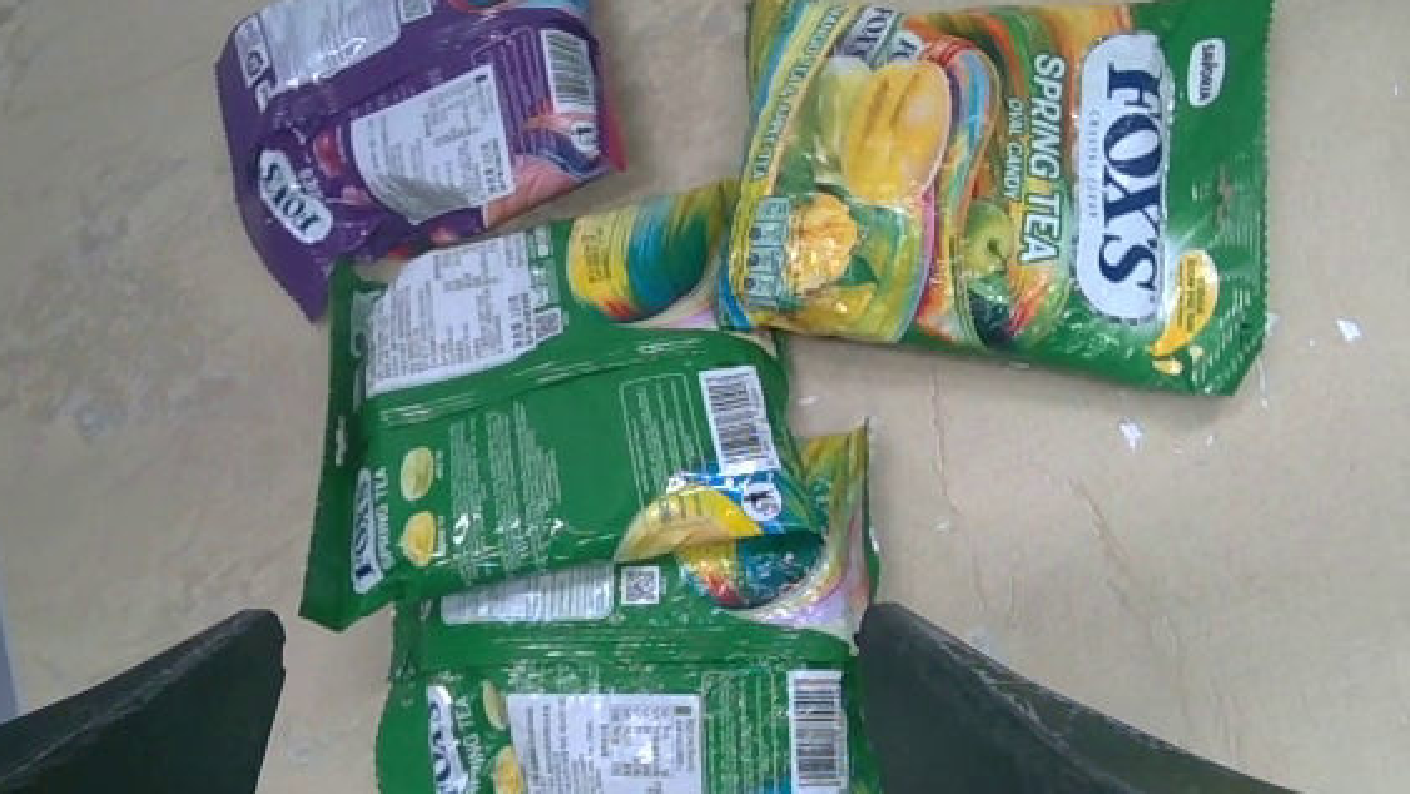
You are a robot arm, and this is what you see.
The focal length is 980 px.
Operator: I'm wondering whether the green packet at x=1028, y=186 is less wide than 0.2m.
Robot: Yes
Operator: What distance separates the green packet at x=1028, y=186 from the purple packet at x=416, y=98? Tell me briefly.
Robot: Approximately 0.212m.
